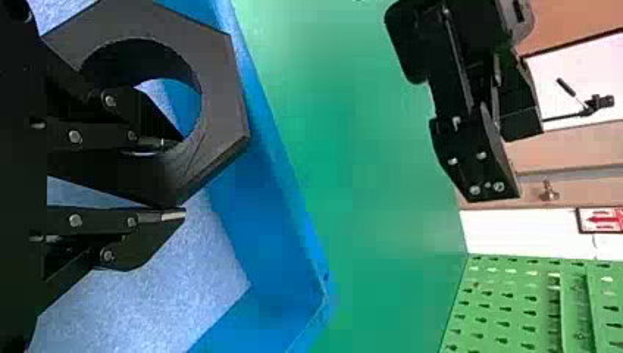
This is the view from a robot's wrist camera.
Check if the spot at pixel (x=528, y=297) is closer to camera than the bin near (x=253, y=214). Answer in JSON.
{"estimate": false}
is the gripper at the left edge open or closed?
It's open, with a gap between its two fingers.
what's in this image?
A black gripper at a black hexagonal part with a round hole, over a blue bin on a green surface, with another black robot arm or gripper at upper right.
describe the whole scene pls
A black two-finger gripper comes in from the left, next to a black hexagonal ring-like part over a blue bin with a pale bottom. The bin sits on a green surface, and another black robot arm or gripper hangs in at the upper right. Behind are a green panel with rows of slots, a pale wall and a sign with a red arrow.
